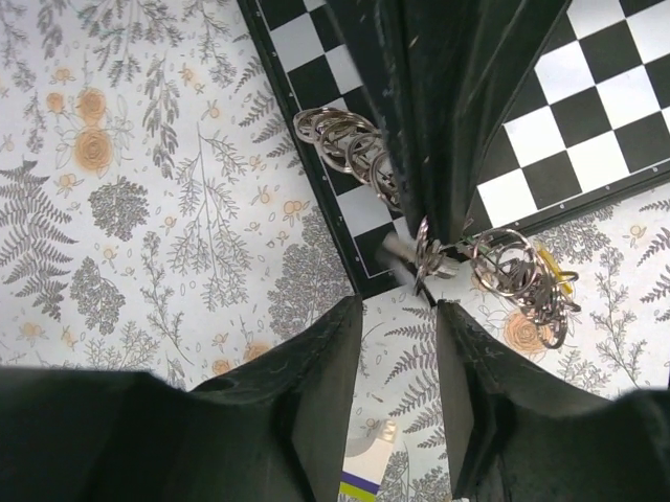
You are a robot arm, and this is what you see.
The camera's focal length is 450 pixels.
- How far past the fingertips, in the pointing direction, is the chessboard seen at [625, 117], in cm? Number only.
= 20.7
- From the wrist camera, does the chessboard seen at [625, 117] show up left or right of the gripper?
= right
